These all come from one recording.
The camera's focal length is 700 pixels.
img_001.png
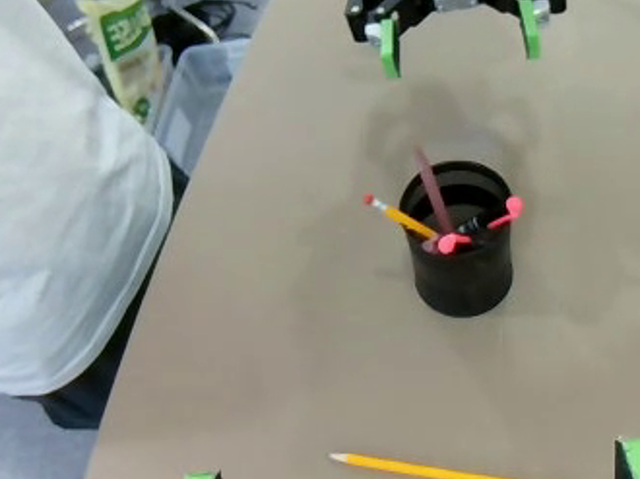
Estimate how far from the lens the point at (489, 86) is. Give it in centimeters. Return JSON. {"result_cm": 68.3}
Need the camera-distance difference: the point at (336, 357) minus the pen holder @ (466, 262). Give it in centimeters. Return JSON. {"result_cm": 7.9}
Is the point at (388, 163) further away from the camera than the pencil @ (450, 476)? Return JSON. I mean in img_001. {"result": true}
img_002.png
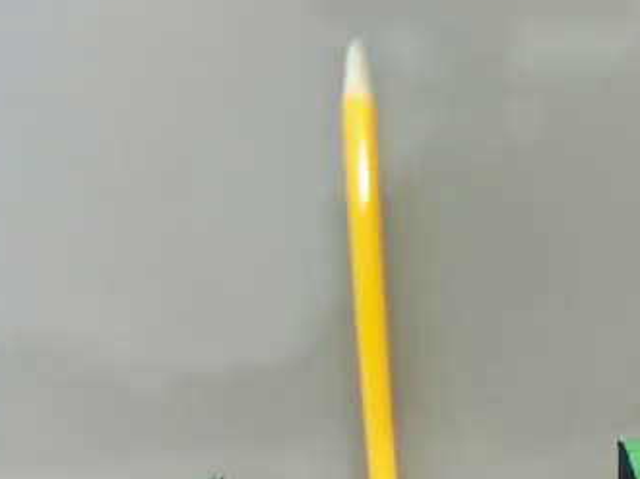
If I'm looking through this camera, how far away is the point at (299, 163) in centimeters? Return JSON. {"result_cm": 18.3}
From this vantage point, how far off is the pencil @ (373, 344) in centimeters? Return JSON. {"result_cm": 18.3}
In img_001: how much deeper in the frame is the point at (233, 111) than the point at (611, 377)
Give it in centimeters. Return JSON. {"result_cm": 24.4}
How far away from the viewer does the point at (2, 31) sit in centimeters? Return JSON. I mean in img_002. {"result_cm": 18.7}
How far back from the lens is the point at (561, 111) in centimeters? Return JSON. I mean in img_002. {"result_cm": 17.0}
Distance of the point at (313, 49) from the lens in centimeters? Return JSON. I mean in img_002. {"result_cm": 17.6}
